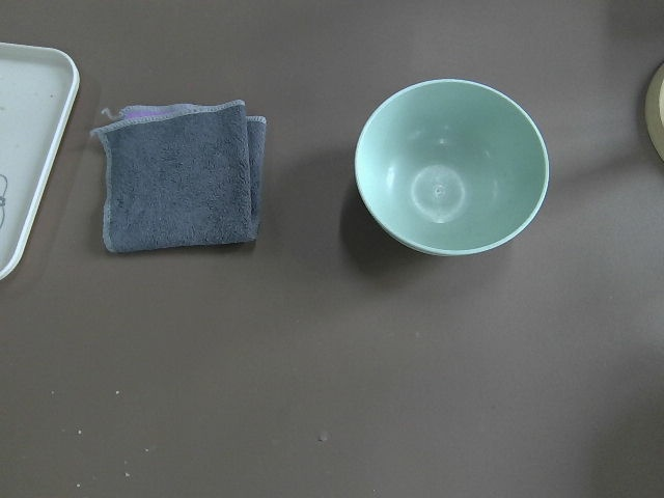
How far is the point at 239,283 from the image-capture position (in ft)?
1.247

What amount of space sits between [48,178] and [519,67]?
41.9cm

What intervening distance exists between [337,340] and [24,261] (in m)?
0.266

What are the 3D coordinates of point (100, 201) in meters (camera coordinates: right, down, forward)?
(-0.197, -0.039, 0.405)

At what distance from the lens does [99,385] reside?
36.6cm

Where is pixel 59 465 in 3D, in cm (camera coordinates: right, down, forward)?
(-20.2, 16.1, 35.3)

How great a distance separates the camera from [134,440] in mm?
354

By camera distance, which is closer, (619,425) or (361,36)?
(619,425)

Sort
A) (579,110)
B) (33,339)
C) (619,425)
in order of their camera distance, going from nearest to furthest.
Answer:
1. (619,425)
2. (33,339)
3. (579,110)

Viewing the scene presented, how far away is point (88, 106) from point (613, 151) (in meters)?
0.453

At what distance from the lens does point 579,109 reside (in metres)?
0.404

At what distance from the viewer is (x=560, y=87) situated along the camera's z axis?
410mm

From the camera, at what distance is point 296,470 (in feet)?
1.126

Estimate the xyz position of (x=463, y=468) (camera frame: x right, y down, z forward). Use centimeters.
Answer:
(9.2, 15.6, 33.8)

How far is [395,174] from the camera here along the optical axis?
383 mm

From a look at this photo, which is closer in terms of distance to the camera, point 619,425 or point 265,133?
point 619,425

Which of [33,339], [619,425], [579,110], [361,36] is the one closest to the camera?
[619,425]

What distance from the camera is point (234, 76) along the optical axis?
1.409 feet

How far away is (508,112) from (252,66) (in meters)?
0.226

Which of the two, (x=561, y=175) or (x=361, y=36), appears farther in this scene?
(x=361, y=36)

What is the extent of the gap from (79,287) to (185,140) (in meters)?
0.148

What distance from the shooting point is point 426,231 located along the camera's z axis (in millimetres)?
371

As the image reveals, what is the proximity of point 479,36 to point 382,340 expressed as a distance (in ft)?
0.926
